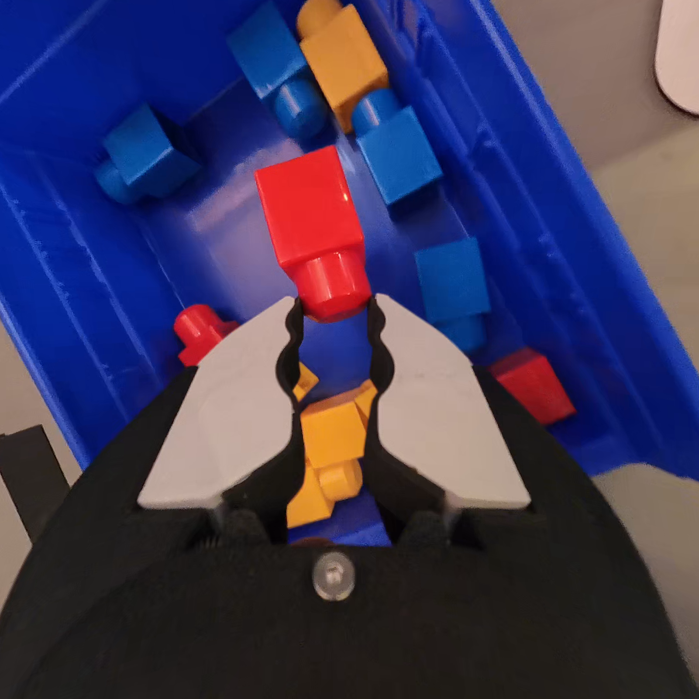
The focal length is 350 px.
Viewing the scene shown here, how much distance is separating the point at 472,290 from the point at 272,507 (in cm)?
14.1

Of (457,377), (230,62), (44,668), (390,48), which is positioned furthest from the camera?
(230,62)

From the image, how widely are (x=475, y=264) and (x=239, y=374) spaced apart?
0.431 ft

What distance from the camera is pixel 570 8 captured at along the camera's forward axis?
177 millimetres

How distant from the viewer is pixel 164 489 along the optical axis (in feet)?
0.209

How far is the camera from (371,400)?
0.194 metres

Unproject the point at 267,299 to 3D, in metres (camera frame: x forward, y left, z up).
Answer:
(0.228, 0.054, 0.033)

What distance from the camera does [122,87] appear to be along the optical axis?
0.176 meters

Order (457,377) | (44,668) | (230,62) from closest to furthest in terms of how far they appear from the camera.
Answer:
(44,668) < (457,377) < (230,62)

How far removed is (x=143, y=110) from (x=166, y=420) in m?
0.202

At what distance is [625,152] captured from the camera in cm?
18.4

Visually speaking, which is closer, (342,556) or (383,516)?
(342,556)

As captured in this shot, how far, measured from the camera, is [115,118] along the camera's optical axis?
0.190 meters

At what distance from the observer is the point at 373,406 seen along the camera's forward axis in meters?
0.082

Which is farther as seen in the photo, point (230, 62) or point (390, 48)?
point (230, 62)

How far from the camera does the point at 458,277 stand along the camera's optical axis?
175 millimetres

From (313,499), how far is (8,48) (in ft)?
0.851

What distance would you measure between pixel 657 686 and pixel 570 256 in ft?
0.365

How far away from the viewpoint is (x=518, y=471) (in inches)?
2.74

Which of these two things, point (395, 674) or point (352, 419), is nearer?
point (395, 674)

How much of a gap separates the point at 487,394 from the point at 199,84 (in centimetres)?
23.4

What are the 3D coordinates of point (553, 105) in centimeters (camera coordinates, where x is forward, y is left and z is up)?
(18.6, -10.9, 13.1)

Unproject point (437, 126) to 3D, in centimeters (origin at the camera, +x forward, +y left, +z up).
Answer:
(16.0, -4.1, 10.4)
